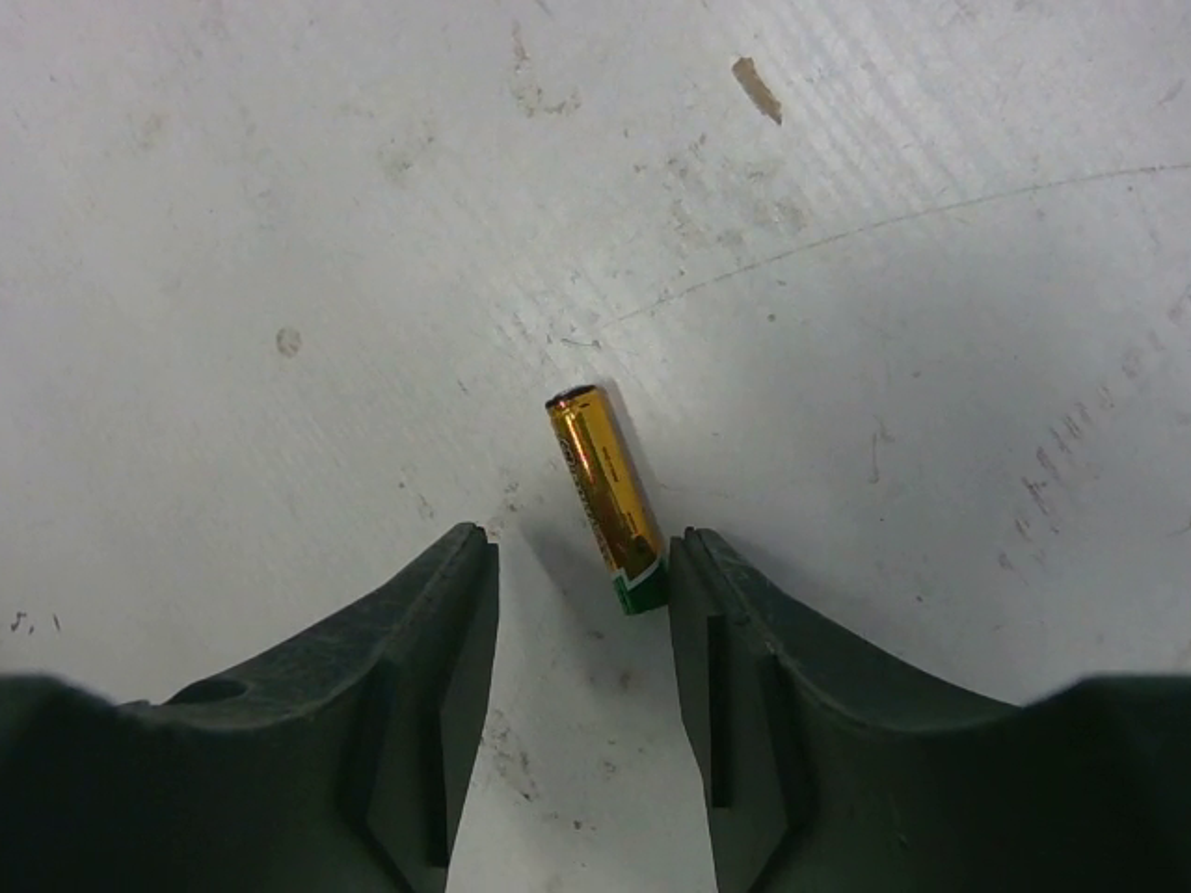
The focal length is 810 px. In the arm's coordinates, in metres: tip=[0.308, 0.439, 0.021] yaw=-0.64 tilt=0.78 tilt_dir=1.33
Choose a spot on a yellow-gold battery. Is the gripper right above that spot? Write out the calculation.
Yellow-gold battery: pixel (579, 408)
Spot straight below the gripper: (591, 537)
Gap right in the picture ≈ -0.002 m
Gap up in the picture ≈ 0.025 m
Picture right, in the arm's axes = (cos(yaw), sin(yaw)) = (cos(-0.64), sin(-0.64)) = (0.802, -0.597)
Picture up, in the arm's axes = (-sin(yaw), cos(yaw)) = (0.597, 0.802)
Move = gap right × picture right + gap up × picture up = -0.002 × (0.802, -0.597) + 0.025 × (0.597, 0.802) = (0.013, 0.021) m
New position = tip + move = (0.308, 0.439) + (0.013, 0.021) = (0.321, 0.460) m
Length of the move = √(0.013² + 0.021²) = 0.025 m
Lined up (within 0.02 m)? 0.025 ≥ 0.02, so no
